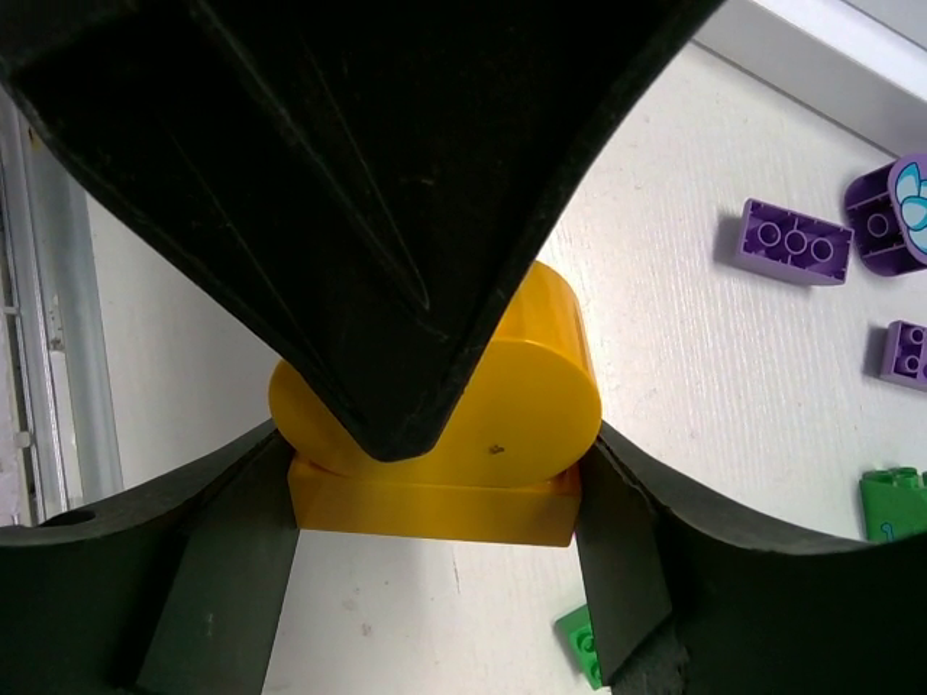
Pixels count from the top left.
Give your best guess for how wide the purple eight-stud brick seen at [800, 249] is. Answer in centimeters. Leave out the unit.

3.6

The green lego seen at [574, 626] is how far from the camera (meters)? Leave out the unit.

0.287

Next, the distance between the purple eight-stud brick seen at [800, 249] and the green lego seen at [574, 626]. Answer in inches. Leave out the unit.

9.2

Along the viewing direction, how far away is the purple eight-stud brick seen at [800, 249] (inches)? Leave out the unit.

12.1

